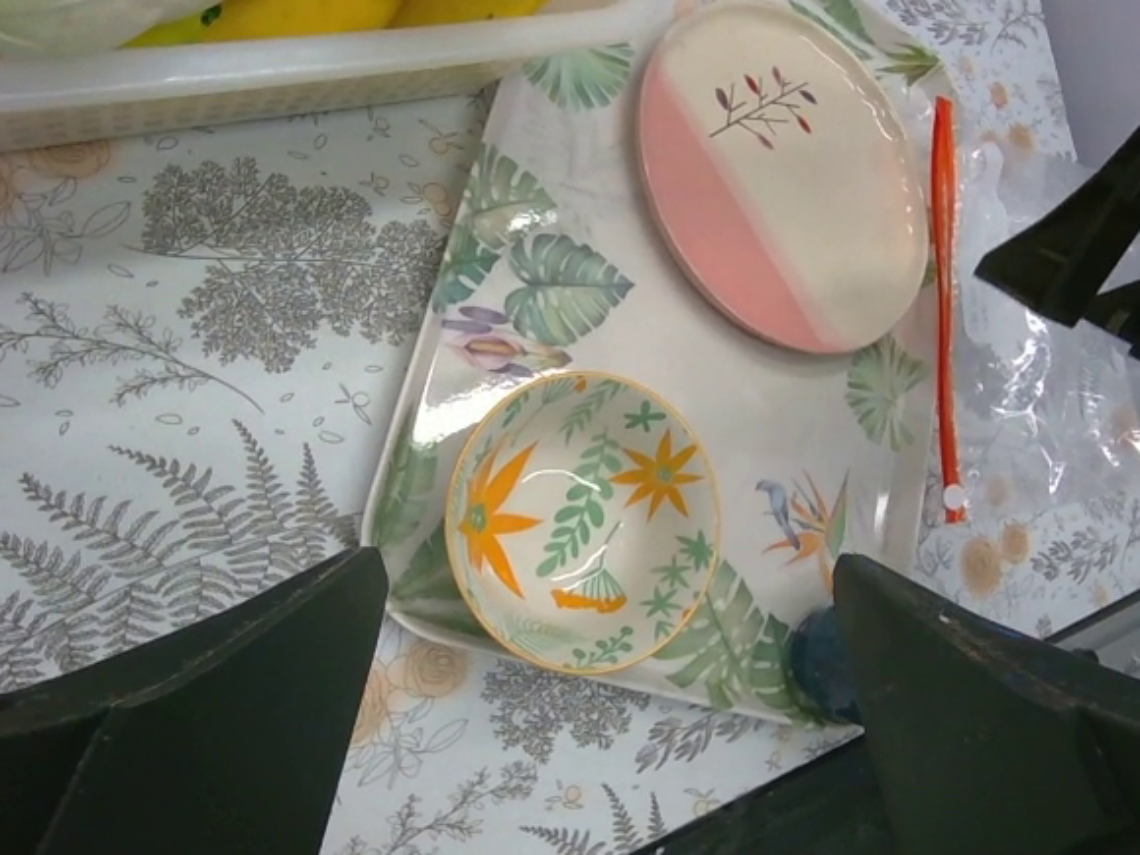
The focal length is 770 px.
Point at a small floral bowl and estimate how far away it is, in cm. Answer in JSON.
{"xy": [582, 510], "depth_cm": 35.5}
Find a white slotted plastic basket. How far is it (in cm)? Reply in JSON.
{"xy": [114, 93], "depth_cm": 20.7}
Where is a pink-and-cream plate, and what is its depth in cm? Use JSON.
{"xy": [779, 175], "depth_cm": 43.7}
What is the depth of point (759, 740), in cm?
40.8
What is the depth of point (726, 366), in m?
0.414
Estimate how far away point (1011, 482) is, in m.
0.533
